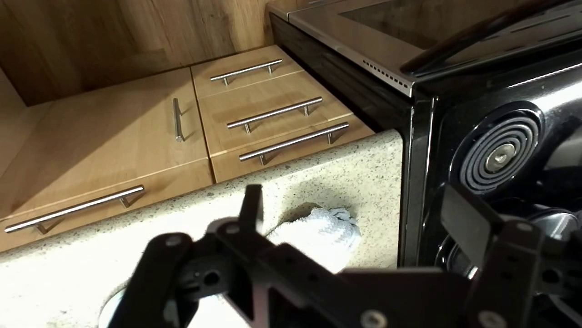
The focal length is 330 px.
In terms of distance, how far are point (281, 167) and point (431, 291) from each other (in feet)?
1.454

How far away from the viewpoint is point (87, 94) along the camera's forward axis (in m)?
1.095

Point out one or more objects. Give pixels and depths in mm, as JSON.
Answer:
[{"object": "towel", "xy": [321, 234], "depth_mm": 513}]

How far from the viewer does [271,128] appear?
2.294 feet

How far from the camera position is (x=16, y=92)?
1020mm

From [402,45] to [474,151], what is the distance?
0.222 metres

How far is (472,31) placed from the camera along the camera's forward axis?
1.675ft

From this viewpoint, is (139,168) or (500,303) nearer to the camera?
(500,303)

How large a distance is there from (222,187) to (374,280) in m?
0.446

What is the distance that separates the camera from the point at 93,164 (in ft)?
2.322

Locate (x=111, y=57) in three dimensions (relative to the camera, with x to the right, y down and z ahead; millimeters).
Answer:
(-588, -348, 1080)

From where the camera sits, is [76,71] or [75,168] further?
[76,71]

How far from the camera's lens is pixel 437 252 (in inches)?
25.26

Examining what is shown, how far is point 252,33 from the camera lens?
1.158 m

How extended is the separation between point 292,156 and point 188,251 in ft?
1.614

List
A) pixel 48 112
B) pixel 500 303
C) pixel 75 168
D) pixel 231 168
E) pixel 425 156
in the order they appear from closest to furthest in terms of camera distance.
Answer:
pixel 500 303, pixel 425 156, pixel 231 168, pixel 75 168, pixel 48 112

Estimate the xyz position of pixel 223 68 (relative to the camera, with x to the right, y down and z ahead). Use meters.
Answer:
(-0.221, -0.306, 1.057)

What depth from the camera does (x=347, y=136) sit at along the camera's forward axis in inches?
24.43
